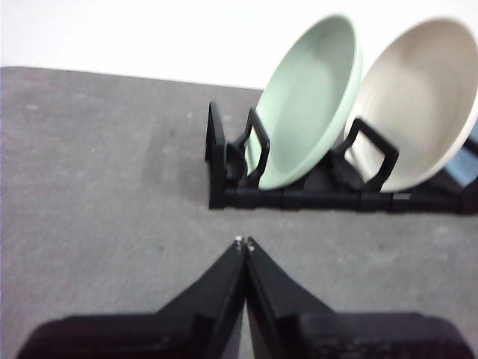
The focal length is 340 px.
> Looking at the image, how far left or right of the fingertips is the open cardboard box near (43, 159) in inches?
No open cardboard box visible.
> Find the cream-white plate and give the pixel.
(423, 105)
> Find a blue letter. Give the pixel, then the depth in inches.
Blue letter not found.
> Find the green plate and give the pixel.
(311, 102)
> How much more forward travel do the fingers need to be level with the rack near (299, 197) in inches?
9.1 inches.
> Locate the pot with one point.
No pot in view.
